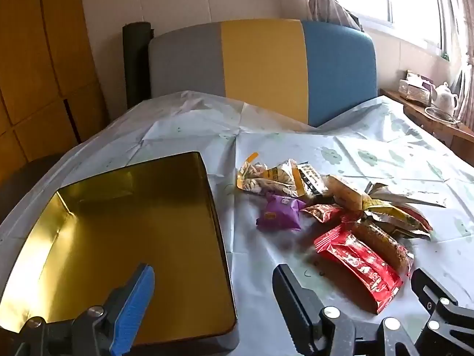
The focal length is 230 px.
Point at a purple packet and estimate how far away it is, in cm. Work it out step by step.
Location: (281, 210)
Edge pixels: (277, 229), (284, 196)
Size in the image = sqrt((284 - 277)**2 + (229 - 196)**2) = 34 px
Physical size ~ 4.0 cm
Distance = focal length * physical size / size in the image = 230 * 4.0 / 34 = 27.1 cm
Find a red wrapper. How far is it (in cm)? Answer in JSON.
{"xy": [340, 245], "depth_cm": 20.9}
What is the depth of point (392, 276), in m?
0.171
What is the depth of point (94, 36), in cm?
95.9
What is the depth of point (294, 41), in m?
0.690
